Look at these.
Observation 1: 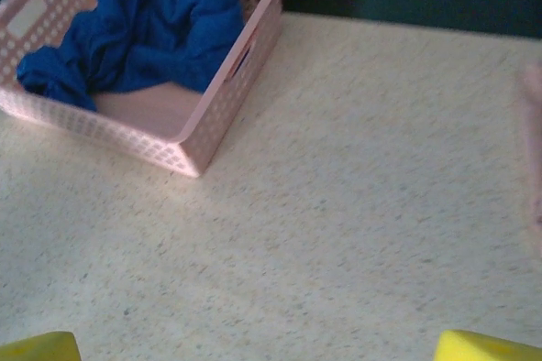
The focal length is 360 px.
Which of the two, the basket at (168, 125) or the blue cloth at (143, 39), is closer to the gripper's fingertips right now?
basket
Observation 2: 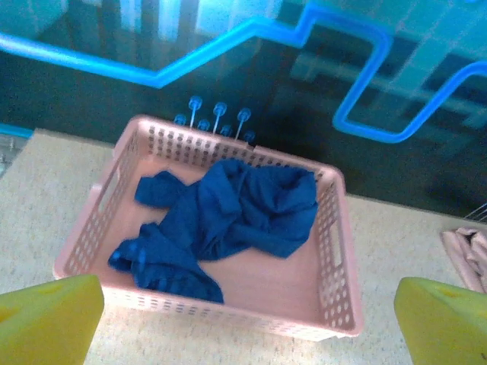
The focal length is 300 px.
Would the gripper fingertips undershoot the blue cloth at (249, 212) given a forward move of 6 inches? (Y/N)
Y
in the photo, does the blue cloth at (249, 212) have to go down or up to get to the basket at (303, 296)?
down
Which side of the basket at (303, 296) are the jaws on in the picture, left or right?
left
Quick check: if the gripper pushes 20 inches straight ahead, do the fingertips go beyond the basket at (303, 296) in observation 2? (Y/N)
Y
